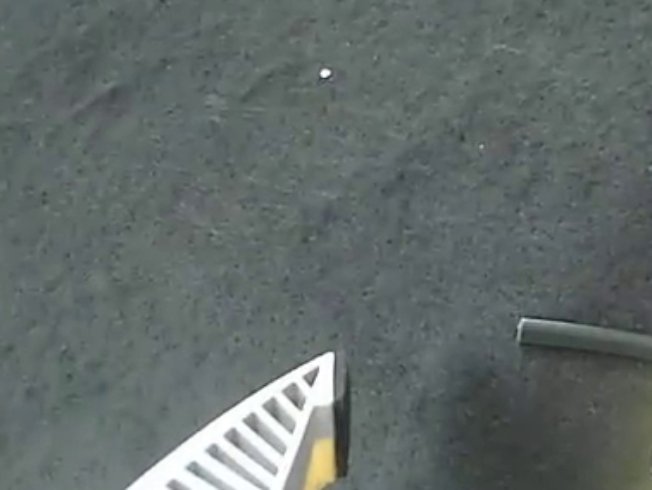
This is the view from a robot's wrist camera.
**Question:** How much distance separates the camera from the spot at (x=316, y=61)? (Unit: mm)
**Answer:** About 211 millimeters

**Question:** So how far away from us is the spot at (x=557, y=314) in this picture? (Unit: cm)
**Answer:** About 16.9 centimeters

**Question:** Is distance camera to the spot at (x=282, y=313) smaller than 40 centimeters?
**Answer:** Yes

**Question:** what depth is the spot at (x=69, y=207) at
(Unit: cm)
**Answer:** About 23.0 centimeters

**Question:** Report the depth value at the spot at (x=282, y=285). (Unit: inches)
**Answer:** About 7.8 inches

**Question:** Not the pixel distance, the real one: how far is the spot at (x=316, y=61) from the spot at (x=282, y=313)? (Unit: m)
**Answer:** About 0.069 meters

